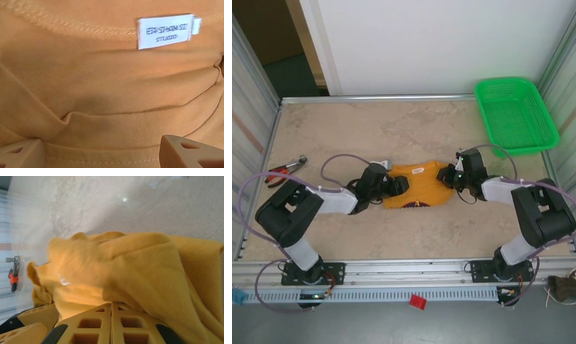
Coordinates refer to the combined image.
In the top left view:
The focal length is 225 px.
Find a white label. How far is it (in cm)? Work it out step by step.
Pixel: (165, 31)
Edges: (164, 16), (167, 45)
Size in pixels = √((167 − 164)² + (45 − 16)²) = 29 px
Physical size ≈ 1.7 cm
Depth = focal length × physical size / size in pixels = 225 × 1.7 / 29 = 13.2 cm
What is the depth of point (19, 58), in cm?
9.6
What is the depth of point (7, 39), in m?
0.093
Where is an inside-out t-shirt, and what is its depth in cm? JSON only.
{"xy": [88, 83], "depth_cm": 11.2}
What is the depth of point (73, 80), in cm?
10.8
